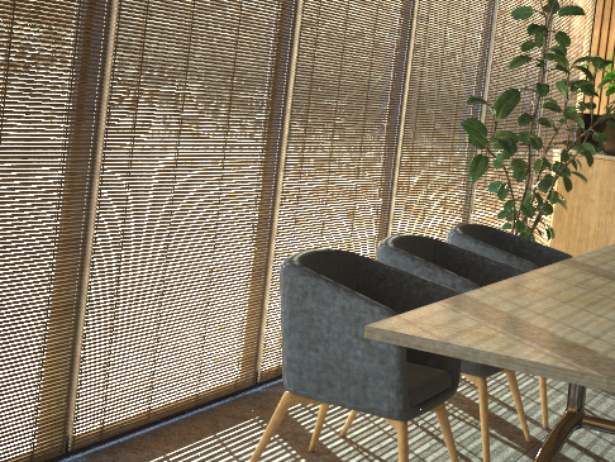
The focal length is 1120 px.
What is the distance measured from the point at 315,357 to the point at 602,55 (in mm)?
7239

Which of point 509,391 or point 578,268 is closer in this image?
point 578,268

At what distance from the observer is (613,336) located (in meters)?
3.65

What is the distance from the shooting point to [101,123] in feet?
15.0

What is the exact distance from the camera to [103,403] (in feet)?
16.0

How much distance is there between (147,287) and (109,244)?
36 centimetres

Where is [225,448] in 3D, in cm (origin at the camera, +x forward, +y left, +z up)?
(505, 35, -95)

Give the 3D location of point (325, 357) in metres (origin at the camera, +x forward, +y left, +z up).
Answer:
(4.37, -0.07, -0.48)

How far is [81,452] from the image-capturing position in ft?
15.9

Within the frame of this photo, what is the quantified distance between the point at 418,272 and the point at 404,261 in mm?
90

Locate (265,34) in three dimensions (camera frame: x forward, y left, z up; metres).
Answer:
(5.48, 0.21, 0.96)

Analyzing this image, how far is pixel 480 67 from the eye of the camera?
26.7 ft

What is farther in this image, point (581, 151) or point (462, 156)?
point (581, 151)

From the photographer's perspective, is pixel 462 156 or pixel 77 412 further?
pixel 462 156

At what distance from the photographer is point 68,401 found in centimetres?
471

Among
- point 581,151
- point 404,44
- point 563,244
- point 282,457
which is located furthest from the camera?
point 563,244

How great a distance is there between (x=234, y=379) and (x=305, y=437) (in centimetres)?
63

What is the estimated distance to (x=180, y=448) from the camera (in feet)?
16.4

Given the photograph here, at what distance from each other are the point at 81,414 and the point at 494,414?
2.28 m

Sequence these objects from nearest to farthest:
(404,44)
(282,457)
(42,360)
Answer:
(42,360) → (282,457) → (404,44)

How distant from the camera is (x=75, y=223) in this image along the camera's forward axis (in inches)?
177

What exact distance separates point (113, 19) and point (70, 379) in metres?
1.45

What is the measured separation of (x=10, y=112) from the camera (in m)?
4.09
